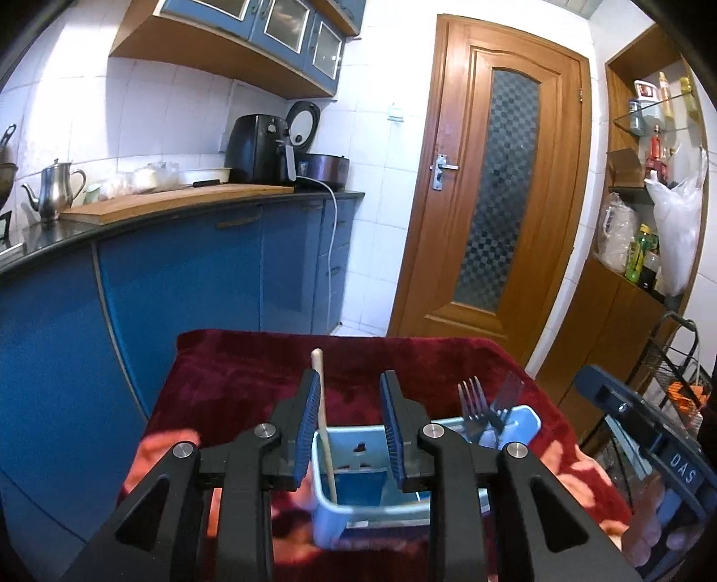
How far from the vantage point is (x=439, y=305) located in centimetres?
141.1

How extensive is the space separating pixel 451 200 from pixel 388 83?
27.56 inches

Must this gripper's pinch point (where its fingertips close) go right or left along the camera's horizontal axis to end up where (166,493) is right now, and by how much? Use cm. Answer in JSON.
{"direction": "left", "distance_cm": 5.3}

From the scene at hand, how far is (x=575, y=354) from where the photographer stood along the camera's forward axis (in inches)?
35.82

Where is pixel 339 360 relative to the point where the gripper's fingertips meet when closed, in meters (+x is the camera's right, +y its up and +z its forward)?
(-0.019, -0.047, 0.281)

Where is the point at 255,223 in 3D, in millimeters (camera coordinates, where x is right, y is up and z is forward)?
(-256, 220, 678)

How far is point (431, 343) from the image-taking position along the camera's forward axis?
1.598ft

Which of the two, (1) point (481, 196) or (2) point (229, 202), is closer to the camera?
(2) point (229, 202)

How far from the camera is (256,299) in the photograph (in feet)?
2.577

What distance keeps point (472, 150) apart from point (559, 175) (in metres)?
0.463

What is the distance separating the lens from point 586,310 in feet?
2.906

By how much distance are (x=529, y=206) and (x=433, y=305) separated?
0.727 m

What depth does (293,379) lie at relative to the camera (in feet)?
1.172

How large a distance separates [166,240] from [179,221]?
0.152 ft

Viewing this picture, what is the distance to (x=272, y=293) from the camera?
87.2 centimetres

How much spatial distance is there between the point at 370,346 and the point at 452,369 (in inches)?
5.60

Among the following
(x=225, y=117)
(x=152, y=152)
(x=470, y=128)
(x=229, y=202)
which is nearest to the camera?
(x=229, y=202)

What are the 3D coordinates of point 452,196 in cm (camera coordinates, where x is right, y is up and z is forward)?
(47.3, 52.2, 118.0)

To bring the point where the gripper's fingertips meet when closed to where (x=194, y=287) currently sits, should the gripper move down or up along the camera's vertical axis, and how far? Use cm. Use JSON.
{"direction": "up", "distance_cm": 7.7}

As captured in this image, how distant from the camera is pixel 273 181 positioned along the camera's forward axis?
93.3cm

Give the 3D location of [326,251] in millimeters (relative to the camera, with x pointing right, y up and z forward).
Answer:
(-115, 239, 1183)

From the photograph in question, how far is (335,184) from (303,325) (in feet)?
2.152

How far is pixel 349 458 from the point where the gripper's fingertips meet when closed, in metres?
0.093

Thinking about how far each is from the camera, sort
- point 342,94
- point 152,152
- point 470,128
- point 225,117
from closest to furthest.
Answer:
point 152,152
point 225,117
point 470,128
point 342,94

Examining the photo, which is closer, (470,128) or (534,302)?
(470,128)

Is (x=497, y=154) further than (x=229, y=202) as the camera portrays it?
Yes

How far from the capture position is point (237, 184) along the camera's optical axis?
2.531 feet
